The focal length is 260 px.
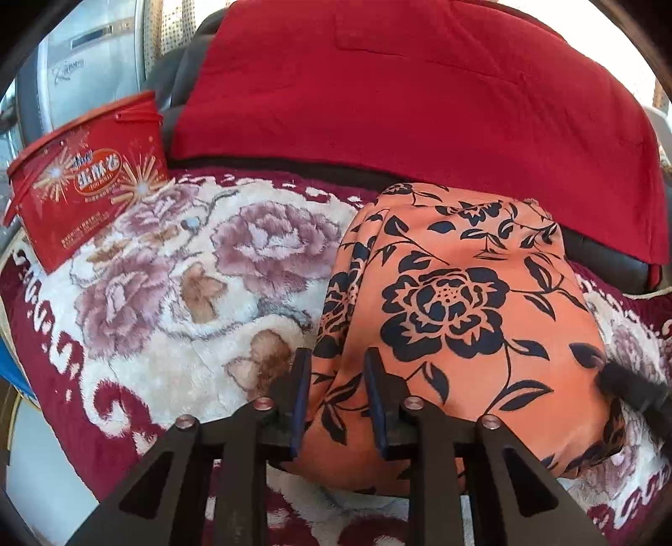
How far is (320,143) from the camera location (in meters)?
0.381

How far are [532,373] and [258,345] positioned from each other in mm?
181

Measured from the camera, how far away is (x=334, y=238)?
277 mm

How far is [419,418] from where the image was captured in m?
0.069

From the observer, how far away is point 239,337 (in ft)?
0.616

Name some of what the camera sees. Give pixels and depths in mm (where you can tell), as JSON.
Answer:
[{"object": "red quilted cover", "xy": [420, 97], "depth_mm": 330}, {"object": "orange garment", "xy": [454, 336], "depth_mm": 114}, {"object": "red snack tub", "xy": [88, 181]}]

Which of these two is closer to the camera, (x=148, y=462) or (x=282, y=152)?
(x=148, y=462)

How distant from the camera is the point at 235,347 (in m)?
0.181

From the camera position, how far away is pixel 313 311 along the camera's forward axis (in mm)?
217

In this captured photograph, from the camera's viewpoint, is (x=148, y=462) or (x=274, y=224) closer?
(x=148, y=462)

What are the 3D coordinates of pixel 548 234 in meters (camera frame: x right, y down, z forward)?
(0.206, -0.052, 0.180)

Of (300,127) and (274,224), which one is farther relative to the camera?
(300,127)

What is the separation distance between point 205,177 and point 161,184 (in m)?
0.097

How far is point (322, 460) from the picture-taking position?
0.096 metres

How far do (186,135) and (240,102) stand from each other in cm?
14.4

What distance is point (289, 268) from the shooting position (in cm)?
24.1

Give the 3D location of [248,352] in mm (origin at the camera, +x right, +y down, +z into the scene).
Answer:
(-65, 48, 181)

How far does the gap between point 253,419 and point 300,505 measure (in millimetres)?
107
